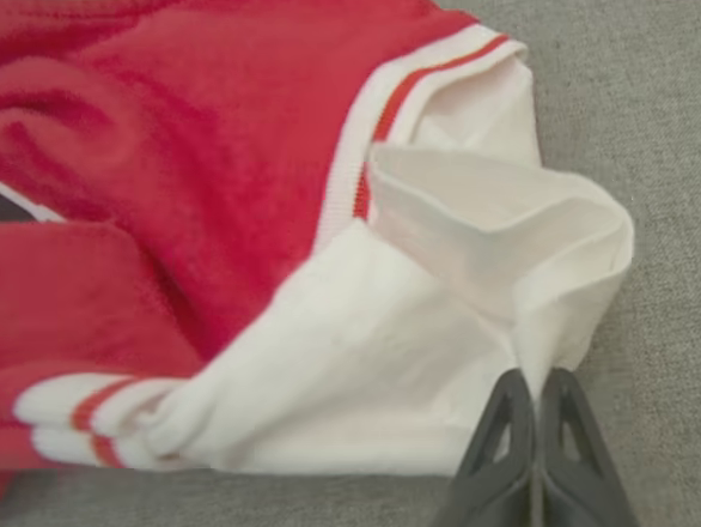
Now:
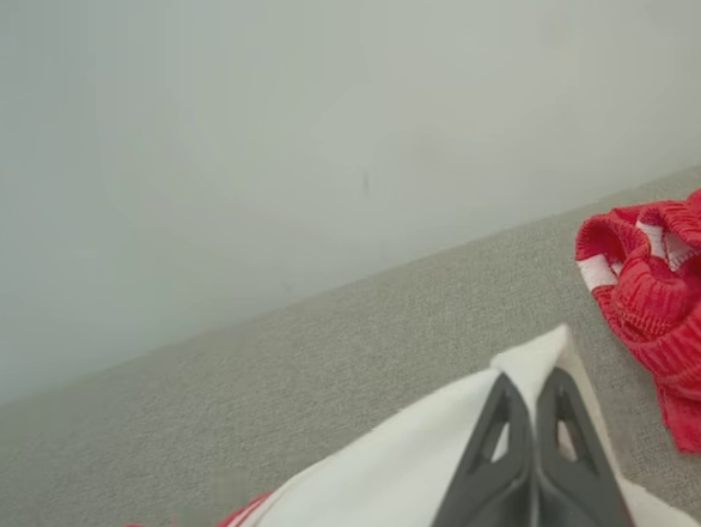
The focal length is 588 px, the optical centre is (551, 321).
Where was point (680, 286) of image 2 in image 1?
out of view
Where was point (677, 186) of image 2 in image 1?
out of view
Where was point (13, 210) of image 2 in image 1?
out of view
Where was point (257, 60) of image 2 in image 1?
out of view
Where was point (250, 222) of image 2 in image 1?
out of view
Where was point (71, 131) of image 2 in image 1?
out of view
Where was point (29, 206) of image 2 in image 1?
out of view
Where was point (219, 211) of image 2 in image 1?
out of view
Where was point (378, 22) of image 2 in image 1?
out of view
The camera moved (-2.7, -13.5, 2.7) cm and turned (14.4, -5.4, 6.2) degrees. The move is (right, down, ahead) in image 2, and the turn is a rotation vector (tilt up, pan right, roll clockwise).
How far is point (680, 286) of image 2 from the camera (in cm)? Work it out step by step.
In image 1: out of view, so can't triangulate
Depth by eye ~ 20.1 cm
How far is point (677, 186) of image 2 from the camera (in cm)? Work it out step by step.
In image 1: out of view, so can't triangulate
Depth by eye ~ 36.3 cm
